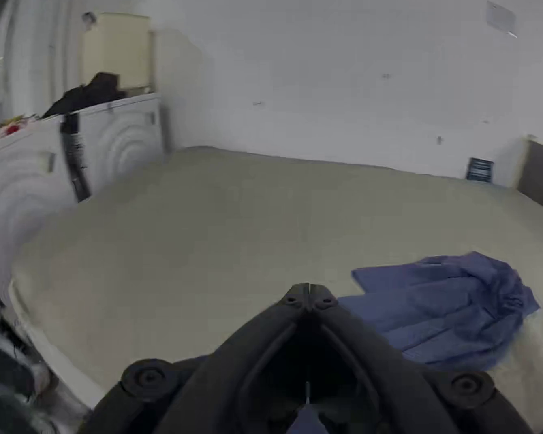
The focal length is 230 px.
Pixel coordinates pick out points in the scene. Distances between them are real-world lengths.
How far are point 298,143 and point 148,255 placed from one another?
3.025 feet

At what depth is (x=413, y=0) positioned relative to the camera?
23.42 inches

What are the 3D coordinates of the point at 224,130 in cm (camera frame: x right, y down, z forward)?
(-28.1, -48.5, 125.1)

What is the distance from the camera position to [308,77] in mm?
973

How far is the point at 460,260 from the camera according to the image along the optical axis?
38.0cm

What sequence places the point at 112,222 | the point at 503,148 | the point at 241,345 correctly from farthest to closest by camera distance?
the point at 503,148 → the point at 112,222 → the point at 241,345

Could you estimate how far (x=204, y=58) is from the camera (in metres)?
1.06

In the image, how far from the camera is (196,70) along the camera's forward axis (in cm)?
110.9

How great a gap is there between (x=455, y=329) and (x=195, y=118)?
1.48 metres

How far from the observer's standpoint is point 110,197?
29.46 inches

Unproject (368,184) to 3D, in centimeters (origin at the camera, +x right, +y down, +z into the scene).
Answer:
(38.6, -12.5, 85.1)

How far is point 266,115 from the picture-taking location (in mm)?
1138

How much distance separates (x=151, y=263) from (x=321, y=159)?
965mm

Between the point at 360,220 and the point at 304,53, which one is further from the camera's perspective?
the point at 304,53

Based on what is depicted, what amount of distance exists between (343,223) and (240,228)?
27.8 cm

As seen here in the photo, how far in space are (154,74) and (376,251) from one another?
5.164 feet

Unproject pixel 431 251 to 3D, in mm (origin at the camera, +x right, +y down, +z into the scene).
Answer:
(398, 99, 484)

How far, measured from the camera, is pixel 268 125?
116.0cm

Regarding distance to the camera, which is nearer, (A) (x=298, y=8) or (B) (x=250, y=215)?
(B) (x=250, y=215)

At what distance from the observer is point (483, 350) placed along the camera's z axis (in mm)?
237

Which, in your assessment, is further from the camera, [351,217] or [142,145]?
[142,145]

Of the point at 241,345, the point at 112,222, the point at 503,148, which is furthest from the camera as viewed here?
the point at 503,148

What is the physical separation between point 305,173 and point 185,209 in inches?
20.10
